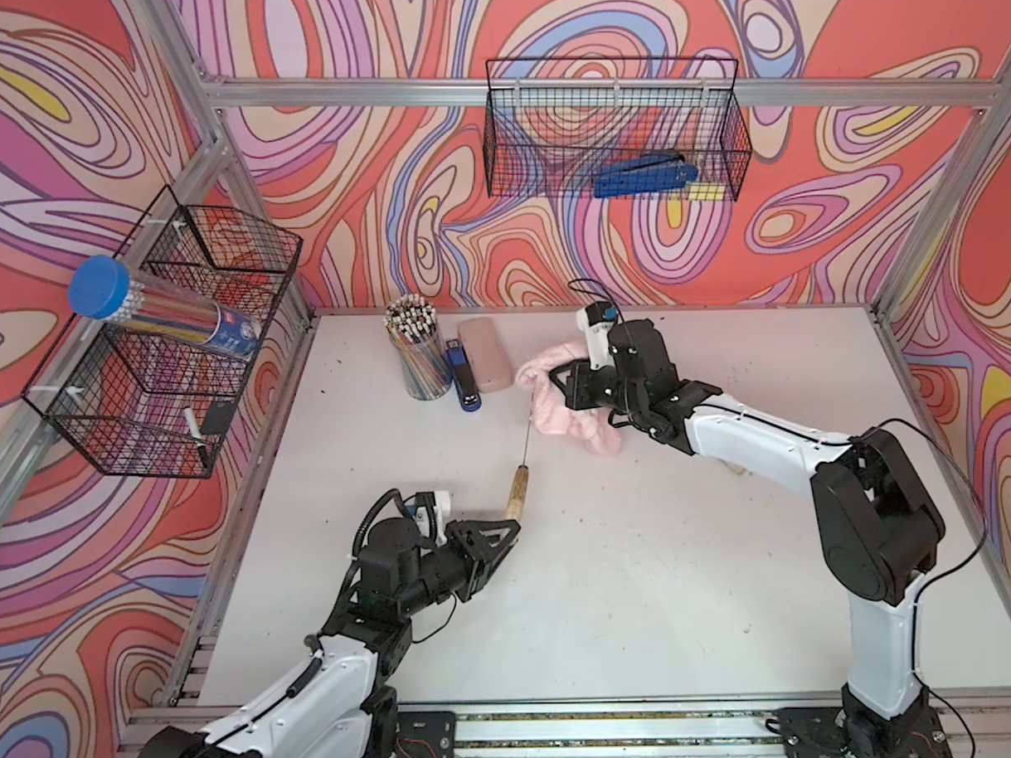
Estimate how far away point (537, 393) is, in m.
0.90
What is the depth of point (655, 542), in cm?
92.2
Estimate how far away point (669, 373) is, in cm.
74.0
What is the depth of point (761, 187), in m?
1.04
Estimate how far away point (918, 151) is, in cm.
100.8
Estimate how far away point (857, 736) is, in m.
0.67
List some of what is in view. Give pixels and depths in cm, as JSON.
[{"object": "pink eraser block", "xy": [491, 372], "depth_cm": 110.2}, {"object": "blue black stapler", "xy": [461, 371], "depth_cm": 108.2}, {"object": "blue capped pencil tube", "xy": [103, 288], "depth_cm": 63.4}, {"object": "blue tool in basket", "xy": [672, 172], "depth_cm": 87.4}]
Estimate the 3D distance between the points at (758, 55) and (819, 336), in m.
0.55
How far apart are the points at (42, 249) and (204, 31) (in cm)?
40.5
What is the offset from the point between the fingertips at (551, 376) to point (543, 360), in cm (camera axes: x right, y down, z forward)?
-1.2, -2.5, -2.1
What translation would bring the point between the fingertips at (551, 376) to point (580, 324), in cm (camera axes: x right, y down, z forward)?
4.1, -7.4, -6.8
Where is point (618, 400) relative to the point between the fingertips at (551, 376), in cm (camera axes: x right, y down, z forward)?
8.9, 2.8, -12.8
